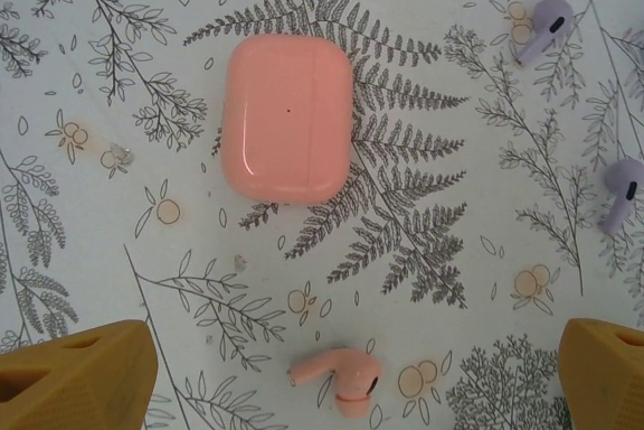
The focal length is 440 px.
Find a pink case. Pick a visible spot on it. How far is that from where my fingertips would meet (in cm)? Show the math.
Where the fingertips would meet: at (357, 342), depth ≈ 9.4 cm
Pink case: at (290, 82), depth ≈ 14.9 cm
Forward = object depth - fingertip depth = 14.9 - 9.4 = 5.5 cm
Right of the fingertips ≈ -2.2 cm
Down from the fingertips ≈ -6.8 cm
Total distance = √(forward² + right² + down²) = √(5.5² + (-2.2)² + (-6.8)²) = 9.0 cm
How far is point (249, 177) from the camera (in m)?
0.148
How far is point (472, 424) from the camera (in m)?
0.167
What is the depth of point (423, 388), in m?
0.166
